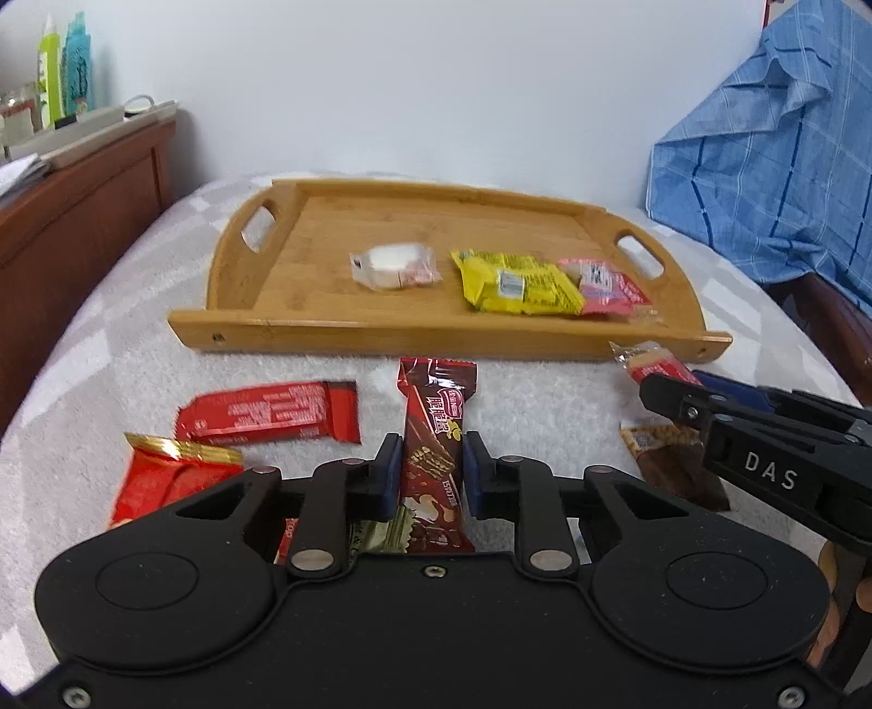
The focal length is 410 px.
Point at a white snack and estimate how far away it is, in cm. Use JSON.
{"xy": [395, 265], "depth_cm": 26.9}
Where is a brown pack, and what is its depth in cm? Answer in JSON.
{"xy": [676, 464], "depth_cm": 18.6}
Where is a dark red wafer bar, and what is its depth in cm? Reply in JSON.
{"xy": [434, 437], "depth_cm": 15.4}
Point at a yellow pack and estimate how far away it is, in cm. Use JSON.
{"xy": [518, 284], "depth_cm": 26.1}
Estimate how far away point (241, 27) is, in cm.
41.8
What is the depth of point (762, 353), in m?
0.300
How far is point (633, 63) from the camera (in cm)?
51.2
